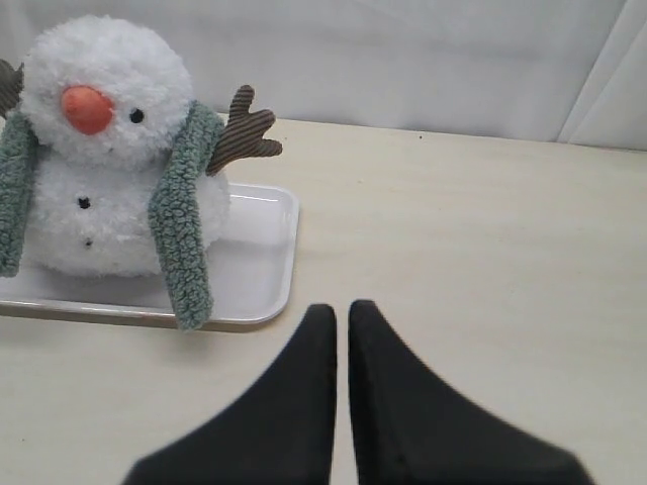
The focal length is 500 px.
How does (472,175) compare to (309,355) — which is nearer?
(309,355)

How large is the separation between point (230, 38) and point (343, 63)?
0.149m

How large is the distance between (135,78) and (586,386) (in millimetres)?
364

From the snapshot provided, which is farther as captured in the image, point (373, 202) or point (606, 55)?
point (606, 55)

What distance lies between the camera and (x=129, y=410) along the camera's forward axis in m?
0.300

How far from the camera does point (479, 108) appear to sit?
0.697 metres

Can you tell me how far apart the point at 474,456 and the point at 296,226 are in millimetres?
414

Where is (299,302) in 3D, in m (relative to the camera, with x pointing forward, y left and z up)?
(0.392, 0.018, -0.063)

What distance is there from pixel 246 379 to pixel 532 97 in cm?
56.3

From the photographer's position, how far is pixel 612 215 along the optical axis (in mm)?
560

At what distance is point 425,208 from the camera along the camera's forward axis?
0.531 m

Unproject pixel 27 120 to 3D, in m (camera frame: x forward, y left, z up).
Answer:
(0.322, 0.189, 0.065)

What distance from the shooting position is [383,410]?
0.070 meters

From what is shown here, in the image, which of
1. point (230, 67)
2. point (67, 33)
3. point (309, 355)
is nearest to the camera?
point (309, 355)

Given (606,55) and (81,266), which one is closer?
(81,266)

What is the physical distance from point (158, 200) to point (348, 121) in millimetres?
439

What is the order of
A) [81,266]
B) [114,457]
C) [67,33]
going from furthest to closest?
[81,266], [67,33], [114,457]

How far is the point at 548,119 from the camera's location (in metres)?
0.705

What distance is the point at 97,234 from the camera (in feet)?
1.087

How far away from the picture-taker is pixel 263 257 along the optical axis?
0.434 m

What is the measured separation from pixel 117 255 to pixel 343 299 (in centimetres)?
17.2

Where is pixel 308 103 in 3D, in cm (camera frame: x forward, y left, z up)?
(69.5, 1.9, 16.5)

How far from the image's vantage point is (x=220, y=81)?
67.8cm
